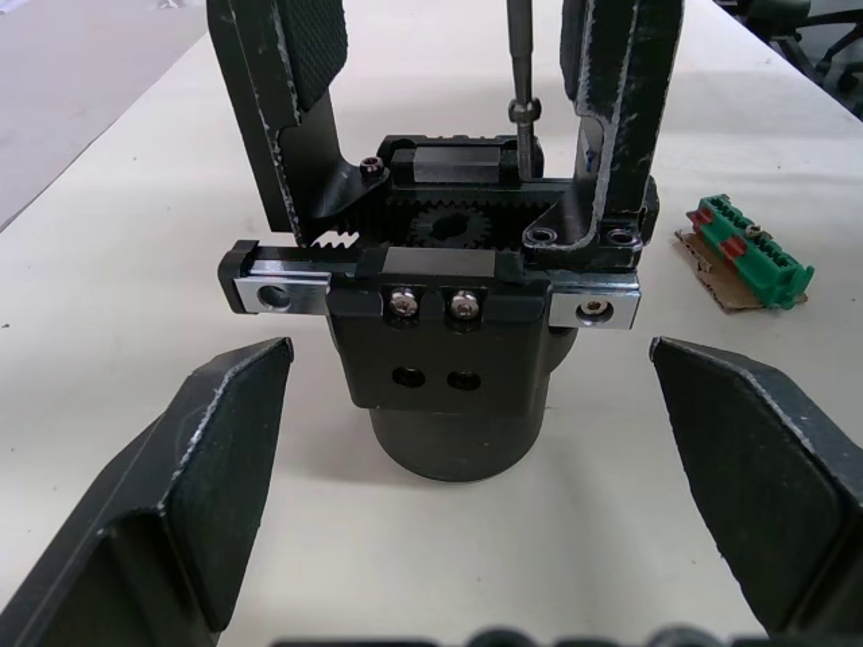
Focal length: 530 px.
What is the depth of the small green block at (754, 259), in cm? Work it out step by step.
Actual size ≈ 4.8 cm
Opposite edges: (694, 210), (800, 297)
Size in the image = √((800 − 694)² + (297 − 210)²) = 137 px
Distance from the camera = focal length × actual size ÷ size in the image = 530 × 4.8 ÷ 137 = 18.6 cm
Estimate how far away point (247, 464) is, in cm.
8.0
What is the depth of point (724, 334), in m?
0.164
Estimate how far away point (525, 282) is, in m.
0.084
